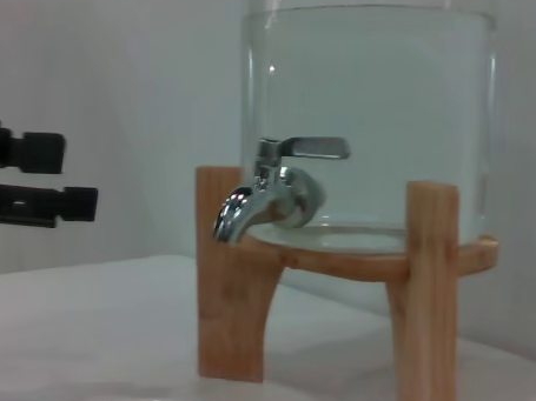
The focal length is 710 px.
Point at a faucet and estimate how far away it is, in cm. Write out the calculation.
Position in the image: (285, 196)
Edge pixels: (255, 175), (317, 210)
Span in pixels = √((317 − 255)² + (210 − 175)²) = 71 px
Real span ≈ 4.1 cm
Depth = focal length × real span ÷ span in pixels = 710 × 4.1 ÷ 71 = 41.0 cm
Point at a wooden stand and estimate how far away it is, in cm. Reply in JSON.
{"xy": [238, 276], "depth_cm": 47.9}
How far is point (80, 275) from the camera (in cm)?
82.2
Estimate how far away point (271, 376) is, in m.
0.524
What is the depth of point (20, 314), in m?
0.667
